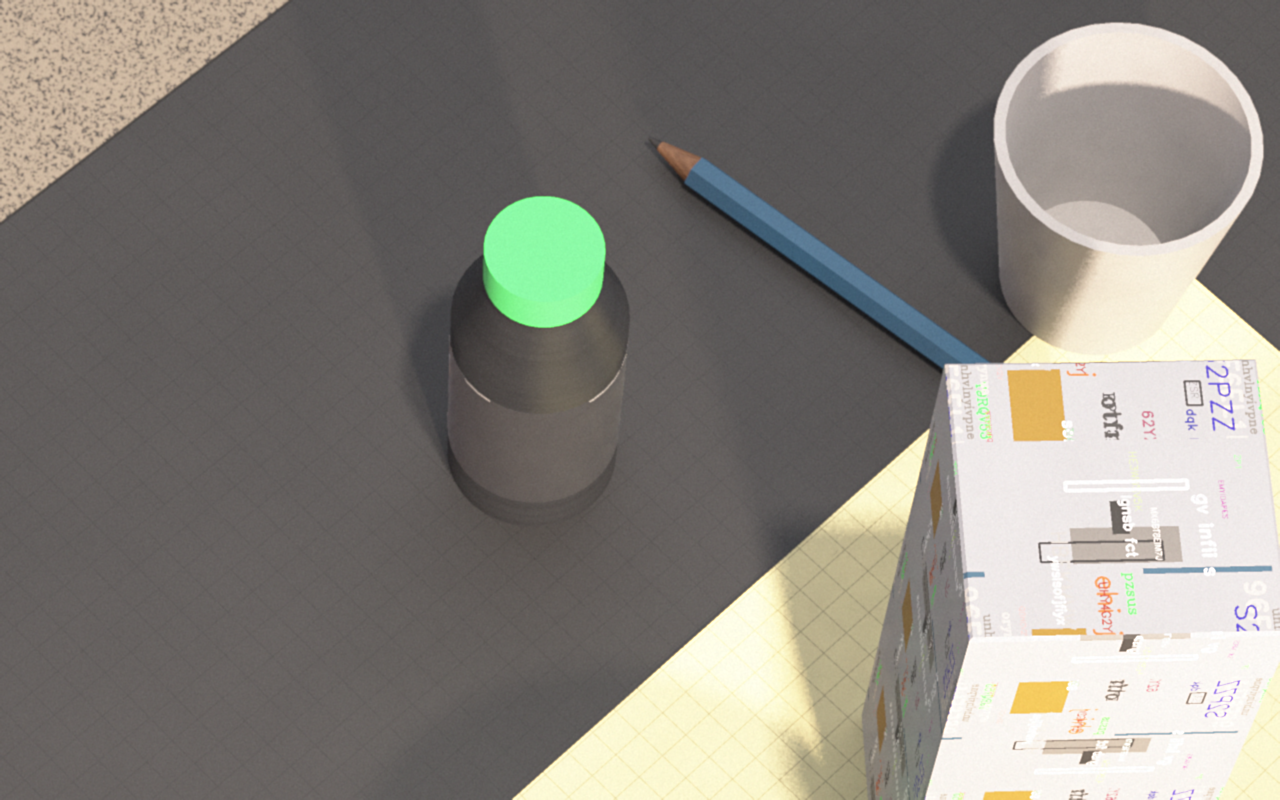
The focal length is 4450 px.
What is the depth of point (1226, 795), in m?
1.17
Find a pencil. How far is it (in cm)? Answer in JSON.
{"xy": [818, 258], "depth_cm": 122.4}
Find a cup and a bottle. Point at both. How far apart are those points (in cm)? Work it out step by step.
Cup: at (1116, 176), depth ≈ 123.2 cm
Bottle: at (537, 366), depth ≈ 111.9 cm
Offset across the image ≈ 16.7 cm
Depth offset = 123.2 - 111.9 = 11.3 cm
Distance = √(offset across the image² + depth offset²) = √(16.7² + 11.3²) = 20.2 cm
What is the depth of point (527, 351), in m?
1.12
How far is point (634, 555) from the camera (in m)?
1.19
